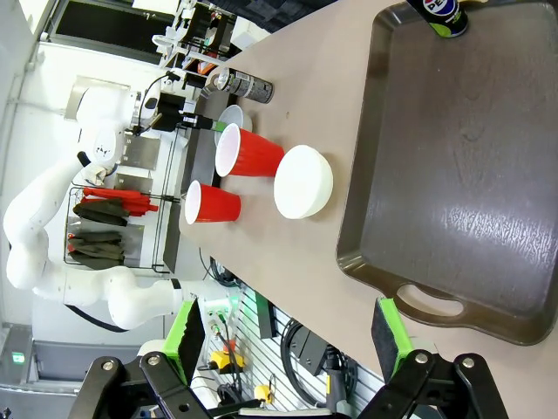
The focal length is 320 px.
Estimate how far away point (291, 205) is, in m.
0.470
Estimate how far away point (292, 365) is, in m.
0.715
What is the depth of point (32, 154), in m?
2.784
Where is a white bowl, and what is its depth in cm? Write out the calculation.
Location: (302, 187)
Edge pixels: (303, 145), (303, 217)
Size in the image = 217 - 145 = 72 px
Actual size ≈ 10.9 cm
Depth = focal length × actual size / size in the image = 320 × 10.9 / 72 = 48.4 cm
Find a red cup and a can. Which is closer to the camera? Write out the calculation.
Red cup: pixel (245, 153), depth ≈ 52.7 cm
Can: pixel (242, 85), depth ≈ 61.0 cm
Compare the depths: 52.7 < 61.0
Closer to the camera: red cup
